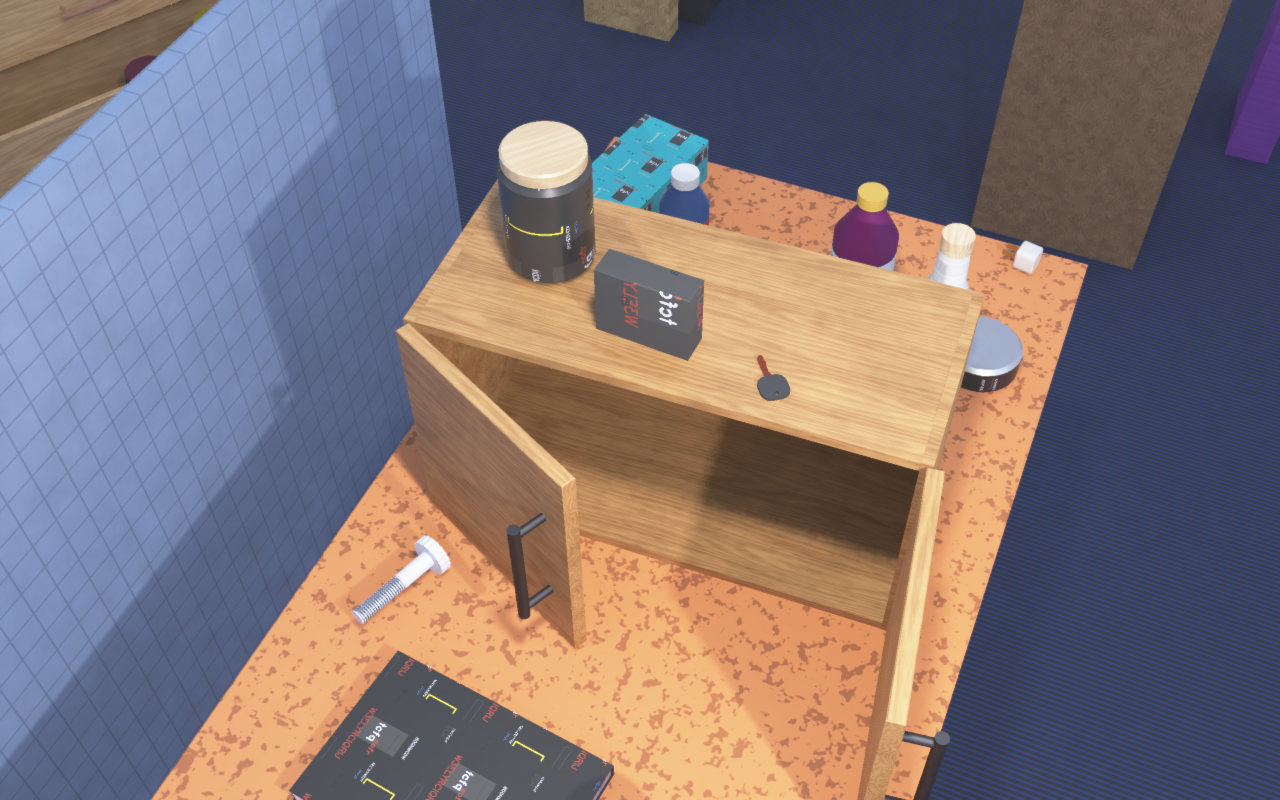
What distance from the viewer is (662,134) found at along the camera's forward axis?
1616 mm

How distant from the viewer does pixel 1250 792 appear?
2113 mm

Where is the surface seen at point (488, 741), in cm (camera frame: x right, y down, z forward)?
(-12.8, 28.9, 115.5)

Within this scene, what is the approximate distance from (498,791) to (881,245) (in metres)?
0.652

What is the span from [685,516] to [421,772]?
0.350 metres

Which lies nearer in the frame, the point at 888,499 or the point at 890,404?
the point at 890,404

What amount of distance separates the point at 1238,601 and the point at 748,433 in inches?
53.50

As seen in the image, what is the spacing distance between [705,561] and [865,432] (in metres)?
0.266

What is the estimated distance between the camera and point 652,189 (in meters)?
1.552

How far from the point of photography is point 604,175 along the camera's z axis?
1568 mm

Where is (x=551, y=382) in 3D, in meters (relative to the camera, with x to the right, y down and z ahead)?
(-0.093, -0.018, 1.429)

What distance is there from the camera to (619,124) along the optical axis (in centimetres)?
319.4

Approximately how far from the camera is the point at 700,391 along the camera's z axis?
1.108m

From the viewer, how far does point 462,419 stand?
3.743 ft

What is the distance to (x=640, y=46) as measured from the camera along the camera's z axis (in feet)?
11.135

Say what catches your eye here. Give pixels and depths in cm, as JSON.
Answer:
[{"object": "key", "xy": [771, 383], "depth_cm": 110.9}, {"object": "box", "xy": [649, 304], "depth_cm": 109.9}]

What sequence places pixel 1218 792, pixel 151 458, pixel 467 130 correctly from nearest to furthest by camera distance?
pixel 151 458
pixel 1218 792
pixel 467 130

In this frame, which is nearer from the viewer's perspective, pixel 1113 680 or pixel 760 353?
pixel 760 353
